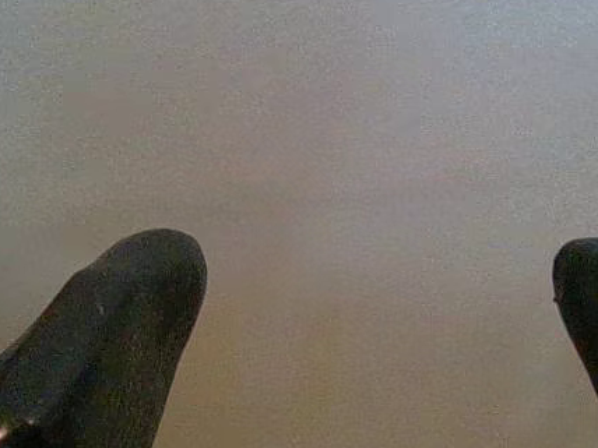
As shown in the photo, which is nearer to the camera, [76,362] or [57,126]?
[76,362]

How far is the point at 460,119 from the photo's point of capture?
30.5cm

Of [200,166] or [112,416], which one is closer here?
[112,416]

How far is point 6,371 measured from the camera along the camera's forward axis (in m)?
0.07

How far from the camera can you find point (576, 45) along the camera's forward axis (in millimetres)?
284

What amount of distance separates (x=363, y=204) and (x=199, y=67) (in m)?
0.12

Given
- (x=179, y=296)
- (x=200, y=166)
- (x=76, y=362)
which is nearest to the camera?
(x=76, y=362)

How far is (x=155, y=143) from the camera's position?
297 mm

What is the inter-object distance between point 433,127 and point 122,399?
0.26 m

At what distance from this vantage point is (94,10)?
0.26 metres

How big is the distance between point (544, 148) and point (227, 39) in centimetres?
18.9

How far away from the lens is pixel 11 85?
0.27 meters

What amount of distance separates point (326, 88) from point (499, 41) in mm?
92

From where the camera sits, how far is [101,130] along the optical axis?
0.29 metres

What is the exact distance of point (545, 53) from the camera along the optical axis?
286 mm

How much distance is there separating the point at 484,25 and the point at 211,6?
5.24 inches

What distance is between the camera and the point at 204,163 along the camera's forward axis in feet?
1.01

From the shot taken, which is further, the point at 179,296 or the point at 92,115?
the point at 92,115

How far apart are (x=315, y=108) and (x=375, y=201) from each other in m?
0.07

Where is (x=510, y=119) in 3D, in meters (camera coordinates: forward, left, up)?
(0.307, -0.118, 0.058)

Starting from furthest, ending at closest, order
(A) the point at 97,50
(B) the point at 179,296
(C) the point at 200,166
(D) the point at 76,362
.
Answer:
(C) the point at 200,166
(A) the point at 97,50
(B) the point at 179,296
(D) the point at 76,362

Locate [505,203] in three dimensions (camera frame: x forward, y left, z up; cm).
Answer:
(34.2, -12.7, 1.3)

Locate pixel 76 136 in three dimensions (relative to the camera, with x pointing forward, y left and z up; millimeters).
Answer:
(291, 112, 44)
